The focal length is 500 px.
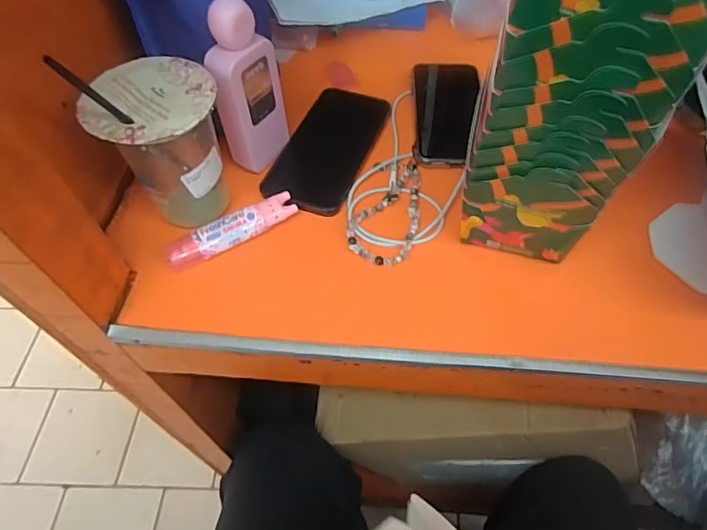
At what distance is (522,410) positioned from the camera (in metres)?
0.603

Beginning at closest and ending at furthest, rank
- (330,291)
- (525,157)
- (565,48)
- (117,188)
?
(565,48), (525,157), (330,291), (117,188)

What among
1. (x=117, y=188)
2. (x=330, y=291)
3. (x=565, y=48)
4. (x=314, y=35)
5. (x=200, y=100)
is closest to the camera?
(x=565, y=48)

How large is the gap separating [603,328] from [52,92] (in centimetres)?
45.7

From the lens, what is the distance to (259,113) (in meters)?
0.443

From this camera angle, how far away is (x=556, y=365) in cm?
36.4

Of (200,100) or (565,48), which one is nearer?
(565,48)

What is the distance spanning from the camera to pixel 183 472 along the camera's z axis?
113.2 centimetres

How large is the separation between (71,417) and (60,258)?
3.456ft

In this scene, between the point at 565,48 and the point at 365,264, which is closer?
the point at 565,48

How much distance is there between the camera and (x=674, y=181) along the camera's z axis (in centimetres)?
45.0

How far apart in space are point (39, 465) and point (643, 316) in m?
1.273

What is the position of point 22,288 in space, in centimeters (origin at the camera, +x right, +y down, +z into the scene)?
(-22.2, 1.5, 36.3)

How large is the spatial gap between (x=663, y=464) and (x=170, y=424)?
28.56 inches

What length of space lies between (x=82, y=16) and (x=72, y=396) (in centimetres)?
107.8

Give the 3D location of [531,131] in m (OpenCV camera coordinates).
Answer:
(0.110, -0.082, 0.295)

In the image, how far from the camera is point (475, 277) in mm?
426

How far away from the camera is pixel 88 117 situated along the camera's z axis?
358 millimetres

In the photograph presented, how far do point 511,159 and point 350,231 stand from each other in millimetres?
162

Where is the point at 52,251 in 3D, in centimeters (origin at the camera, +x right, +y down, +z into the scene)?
(-18.7, -0.9, 33.3)

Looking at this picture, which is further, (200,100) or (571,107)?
(200,100)

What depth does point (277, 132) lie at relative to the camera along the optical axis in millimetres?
479

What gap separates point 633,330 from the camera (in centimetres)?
39.1
